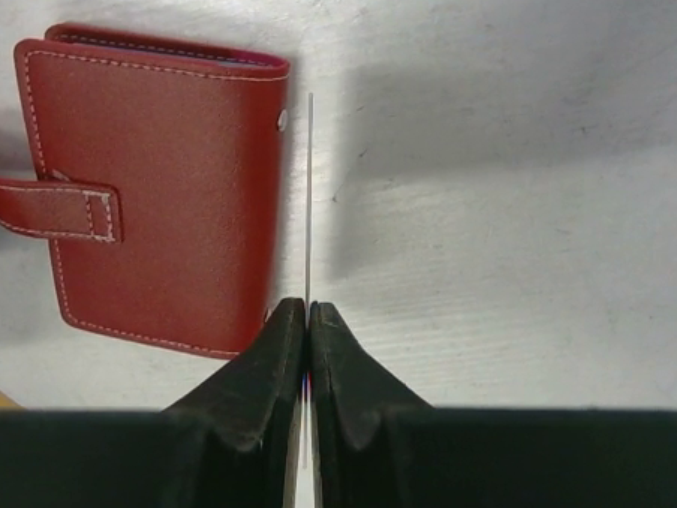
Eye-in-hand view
Is the spot at 184,255 more distant from the camera than 30 centimetres?
Answer:
no
Is the spot at 583,140 more distant from the camera than 10 centimetres?
Answer:
yes
Is the spot at 402,6 more distant from the camera than 20 centimetres?
Answer:
no
Is the spot at 39,92 more distant from the camera than 7 centimetres?
Answer:
yes
Is the spot at 208,102 more distant from the camera than 30 centimetres?
Answer:
no
Is the spot at 562,125 more distant from the camera than 30 centimetres?
Answer:
no
Where along the depth axis is the spot at 496,255, counting from the camera?
Answer:
19.2 centimetres
how far away is the spot at 208,102 from the spot at 402,6
Answer:
5.8 centimetres
